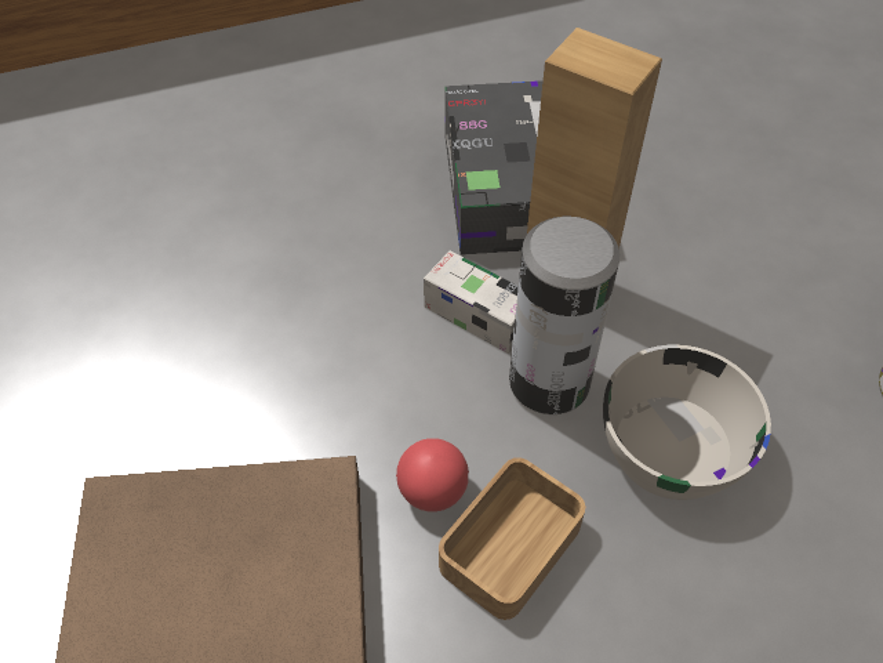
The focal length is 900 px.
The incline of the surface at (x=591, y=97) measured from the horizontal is 90°.
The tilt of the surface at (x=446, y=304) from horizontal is 90°.
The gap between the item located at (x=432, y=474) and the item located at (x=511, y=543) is 0.01 m.
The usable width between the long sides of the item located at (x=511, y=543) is 0.05 m.
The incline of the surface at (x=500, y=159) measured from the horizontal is 0°.
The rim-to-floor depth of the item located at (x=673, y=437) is 0.04 m.
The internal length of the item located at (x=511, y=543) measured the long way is 0.07 m.
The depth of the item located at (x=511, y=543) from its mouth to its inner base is 0.02 m.
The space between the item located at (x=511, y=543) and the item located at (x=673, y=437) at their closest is 0.03 m.
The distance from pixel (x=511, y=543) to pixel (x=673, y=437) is 0.13 m.
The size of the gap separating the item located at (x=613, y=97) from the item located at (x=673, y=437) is 0.06 m.
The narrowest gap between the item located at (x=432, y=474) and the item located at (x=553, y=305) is 0.06 m.
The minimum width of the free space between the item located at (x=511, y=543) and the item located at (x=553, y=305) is 0.05 m.
